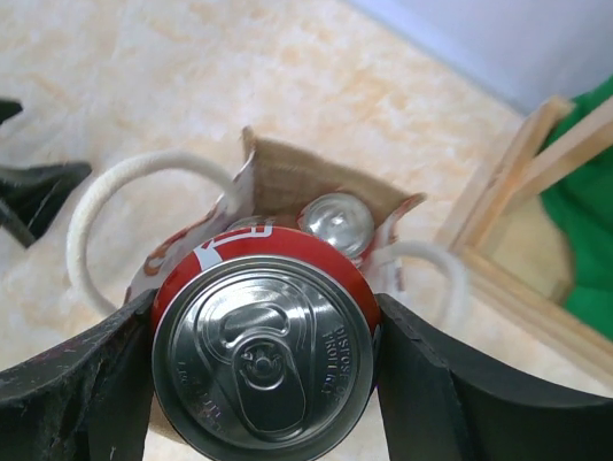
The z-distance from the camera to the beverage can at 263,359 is 10.6 cm.
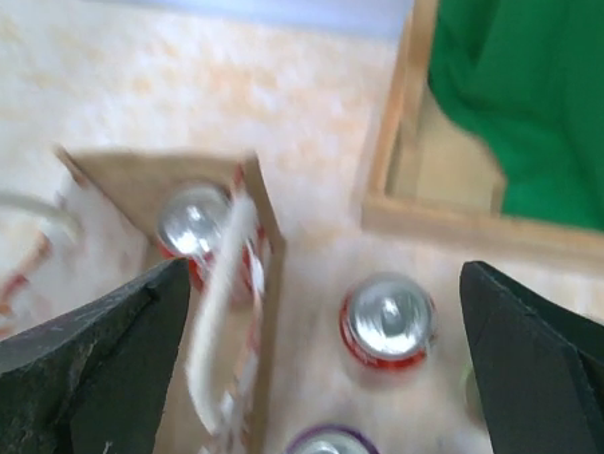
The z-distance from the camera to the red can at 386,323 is 32.7 cm.
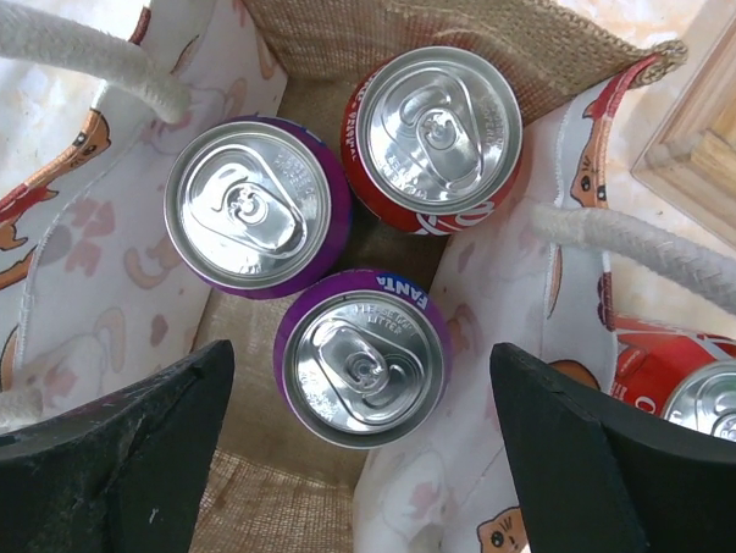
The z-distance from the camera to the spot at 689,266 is 7.9 cm.
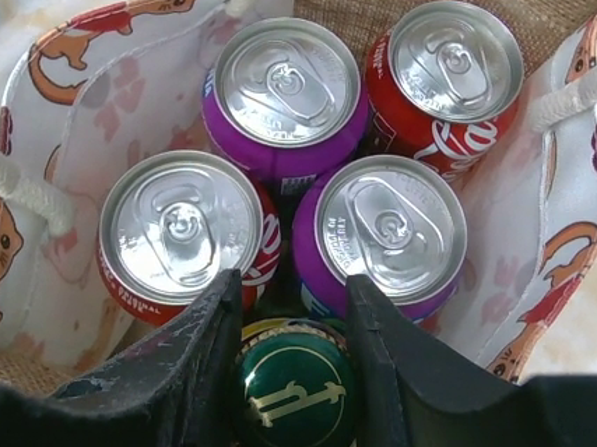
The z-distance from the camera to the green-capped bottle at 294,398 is 10.6 cm.
